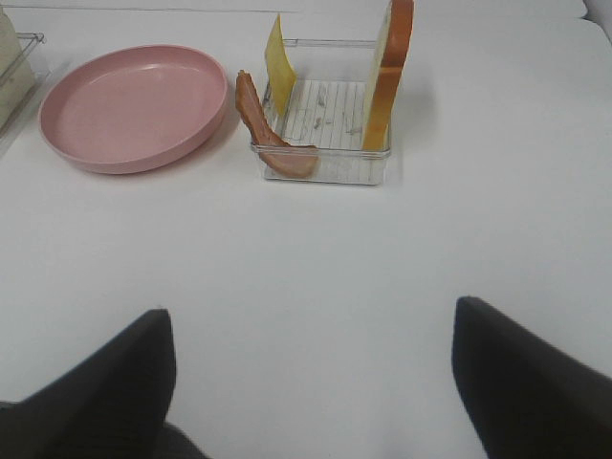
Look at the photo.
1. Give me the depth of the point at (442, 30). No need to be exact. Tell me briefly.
About 650 millimeters from the camera.
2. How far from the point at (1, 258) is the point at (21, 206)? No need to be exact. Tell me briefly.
Close to 62 millimeters.
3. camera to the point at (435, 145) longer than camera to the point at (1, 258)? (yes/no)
yes
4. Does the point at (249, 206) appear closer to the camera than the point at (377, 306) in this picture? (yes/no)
no
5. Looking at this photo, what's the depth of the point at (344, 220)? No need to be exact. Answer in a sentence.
I'd estimate 446 millimeters.
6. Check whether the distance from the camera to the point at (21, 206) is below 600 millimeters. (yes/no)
yes
